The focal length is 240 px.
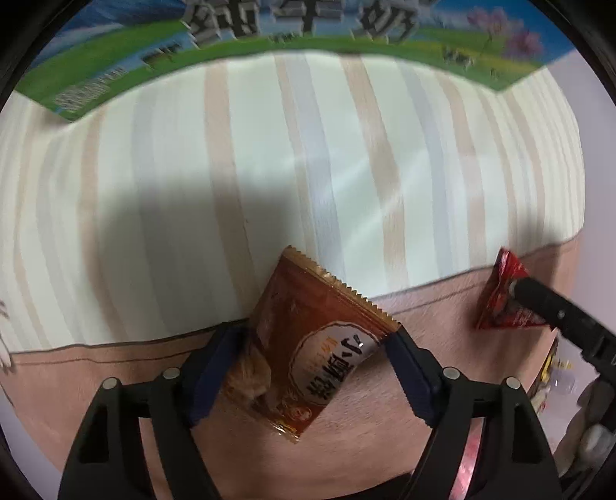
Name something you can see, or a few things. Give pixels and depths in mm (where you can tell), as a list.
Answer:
- striped sheet (308, 153): 116 mm
- milk carton box (269, 34)
- brown snack packet (308, 346)

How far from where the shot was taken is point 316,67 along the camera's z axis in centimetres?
10.5

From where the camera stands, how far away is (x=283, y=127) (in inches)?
4.37

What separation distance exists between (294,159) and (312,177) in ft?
0.045

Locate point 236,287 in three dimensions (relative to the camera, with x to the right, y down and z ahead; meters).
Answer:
(-0.037, 0.015, 0.121)

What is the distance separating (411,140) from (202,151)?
0.122m

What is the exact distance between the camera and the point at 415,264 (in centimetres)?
13.4

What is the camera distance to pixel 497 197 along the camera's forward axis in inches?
5.30

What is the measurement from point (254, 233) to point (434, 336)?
13.7 cm

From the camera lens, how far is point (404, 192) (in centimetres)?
12.6

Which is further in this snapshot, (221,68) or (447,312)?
(447,312)

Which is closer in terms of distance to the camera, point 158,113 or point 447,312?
point 158,113

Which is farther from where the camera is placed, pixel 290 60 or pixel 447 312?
pixel 447 312

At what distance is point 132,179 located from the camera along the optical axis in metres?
0.101

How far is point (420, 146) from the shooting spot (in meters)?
0.124

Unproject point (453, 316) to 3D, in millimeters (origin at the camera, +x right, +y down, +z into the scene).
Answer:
(106, 42, 144)

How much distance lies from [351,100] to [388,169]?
4.7cm

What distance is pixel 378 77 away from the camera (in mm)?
112
